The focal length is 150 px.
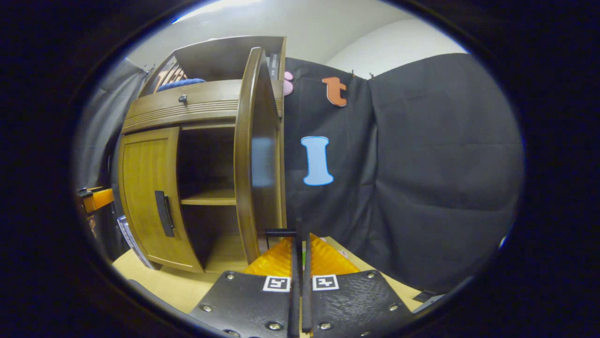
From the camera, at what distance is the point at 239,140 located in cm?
10.1

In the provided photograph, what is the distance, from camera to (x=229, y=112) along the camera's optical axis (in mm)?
322

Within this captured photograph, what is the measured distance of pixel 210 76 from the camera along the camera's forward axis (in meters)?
0.579

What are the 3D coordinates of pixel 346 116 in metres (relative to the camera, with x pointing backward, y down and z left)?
(-0.929, -0.436, -0.311)

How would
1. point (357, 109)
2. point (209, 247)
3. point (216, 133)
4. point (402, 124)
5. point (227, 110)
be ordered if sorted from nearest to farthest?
point (227, 110)
point (216, 133)
point (209, 247)
point (402, 124)
point (357, 109)

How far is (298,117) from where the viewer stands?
0.833m

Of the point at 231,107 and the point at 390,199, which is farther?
the point at 390,199

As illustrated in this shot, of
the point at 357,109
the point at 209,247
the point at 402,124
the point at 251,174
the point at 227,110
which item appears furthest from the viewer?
the point at 357,109

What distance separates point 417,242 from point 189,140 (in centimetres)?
129.4

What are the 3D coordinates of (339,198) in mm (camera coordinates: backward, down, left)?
(-904, 185, -244)

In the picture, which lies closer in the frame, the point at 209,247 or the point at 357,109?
the point at 209,247

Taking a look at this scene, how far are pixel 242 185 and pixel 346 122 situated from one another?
3.187 ft

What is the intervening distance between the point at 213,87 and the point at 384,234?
1.303m

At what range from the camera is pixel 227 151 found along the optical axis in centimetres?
67.5

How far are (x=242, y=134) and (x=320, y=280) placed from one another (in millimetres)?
118

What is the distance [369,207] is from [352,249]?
1.290 ft

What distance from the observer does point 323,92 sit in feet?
2.878

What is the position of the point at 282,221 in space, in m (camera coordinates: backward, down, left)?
(-0.399, 0.155, 0.050)

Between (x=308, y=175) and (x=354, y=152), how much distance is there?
0.351m

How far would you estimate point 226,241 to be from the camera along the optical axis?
59.7 cm

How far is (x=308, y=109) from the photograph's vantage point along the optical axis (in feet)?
2.777

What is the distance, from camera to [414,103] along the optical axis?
68.5 centimetres

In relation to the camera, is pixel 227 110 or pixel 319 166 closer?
pixel 227 110
